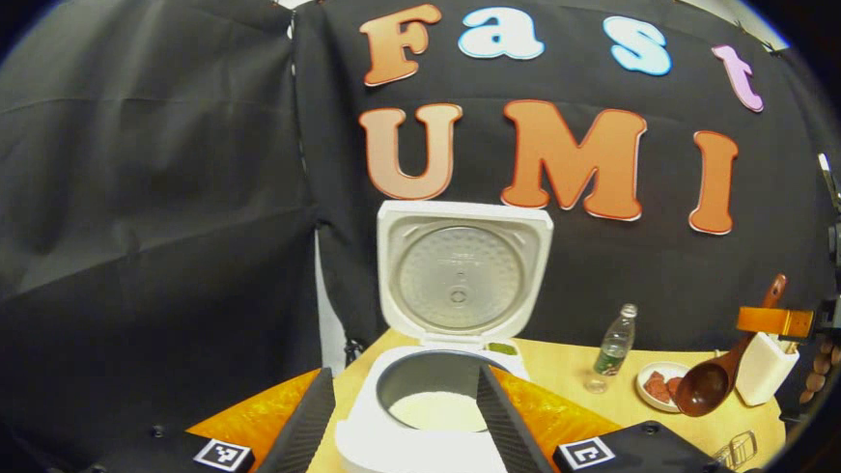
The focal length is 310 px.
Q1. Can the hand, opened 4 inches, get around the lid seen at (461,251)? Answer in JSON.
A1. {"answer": false}

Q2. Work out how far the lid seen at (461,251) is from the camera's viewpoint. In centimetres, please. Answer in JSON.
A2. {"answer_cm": 42.8}

